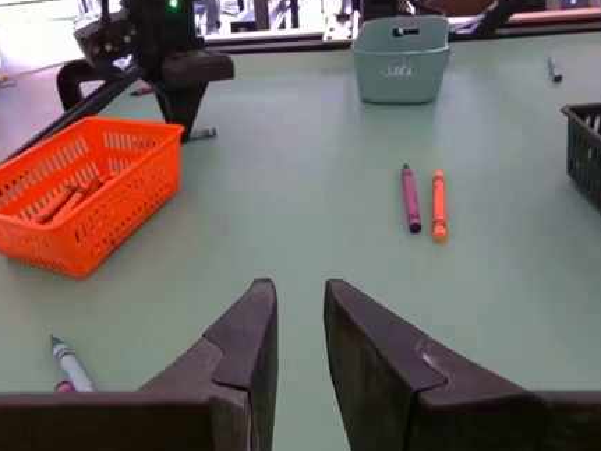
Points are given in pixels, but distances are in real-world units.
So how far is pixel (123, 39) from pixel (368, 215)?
About 26.4 cm
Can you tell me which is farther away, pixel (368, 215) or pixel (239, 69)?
Pixel (239, 69)
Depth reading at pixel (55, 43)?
About 355.3 cm
